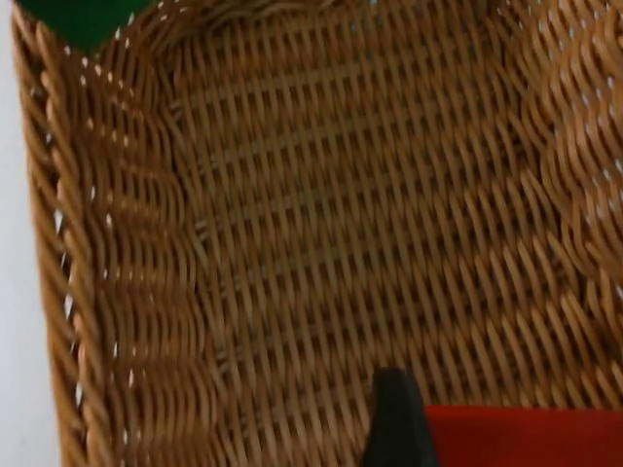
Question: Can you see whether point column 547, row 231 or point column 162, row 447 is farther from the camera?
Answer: point column 547, row 231

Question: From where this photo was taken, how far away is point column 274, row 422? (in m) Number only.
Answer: 0.204

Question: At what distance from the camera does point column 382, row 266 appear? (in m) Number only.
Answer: 0.216

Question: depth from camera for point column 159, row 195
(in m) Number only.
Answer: 0.214

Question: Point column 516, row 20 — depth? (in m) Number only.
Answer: 0.227

